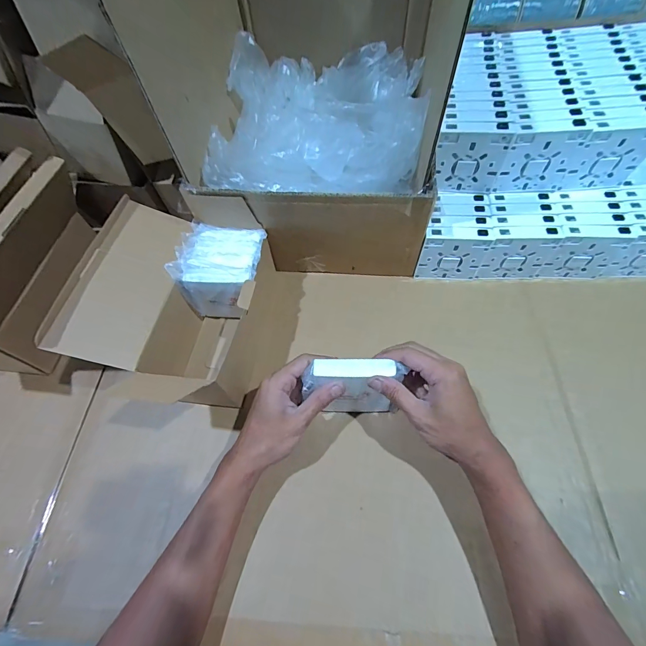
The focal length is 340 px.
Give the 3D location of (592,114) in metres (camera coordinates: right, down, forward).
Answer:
(0.319, -0.247, 0.398)

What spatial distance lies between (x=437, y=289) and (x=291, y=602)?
1.392 feet

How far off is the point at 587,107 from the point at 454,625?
580 millimetres

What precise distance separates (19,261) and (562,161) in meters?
0.67

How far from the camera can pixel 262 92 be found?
0.45 m

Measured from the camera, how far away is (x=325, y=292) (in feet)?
1.66

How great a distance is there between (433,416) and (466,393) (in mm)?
41

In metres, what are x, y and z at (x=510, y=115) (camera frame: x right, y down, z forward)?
(0.227, -0.251, 0.406)

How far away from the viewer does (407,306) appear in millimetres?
500

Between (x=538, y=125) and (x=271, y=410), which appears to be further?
(x=538, y=125)

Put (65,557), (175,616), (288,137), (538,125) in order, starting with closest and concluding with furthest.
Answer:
(175,616) → (65,557) → (538,125) → (288,137)

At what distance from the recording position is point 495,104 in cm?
41.8

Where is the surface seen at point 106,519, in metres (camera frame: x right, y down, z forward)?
(-0.238, 0.216, 0.369)

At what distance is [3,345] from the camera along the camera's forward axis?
0.40 metres

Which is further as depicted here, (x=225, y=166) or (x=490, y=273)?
(x=490, y=273)

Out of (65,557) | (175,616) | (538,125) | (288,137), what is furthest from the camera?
(288,137)

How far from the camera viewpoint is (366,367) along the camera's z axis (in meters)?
0.35

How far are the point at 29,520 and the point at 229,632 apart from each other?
0.25 metres

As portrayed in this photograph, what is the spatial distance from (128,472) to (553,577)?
42.9 cm

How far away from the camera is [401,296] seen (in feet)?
1.66

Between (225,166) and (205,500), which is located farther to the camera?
(225,166)

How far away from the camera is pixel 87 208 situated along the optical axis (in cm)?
55.1

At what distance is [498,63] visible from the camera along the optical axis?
46.1 cm
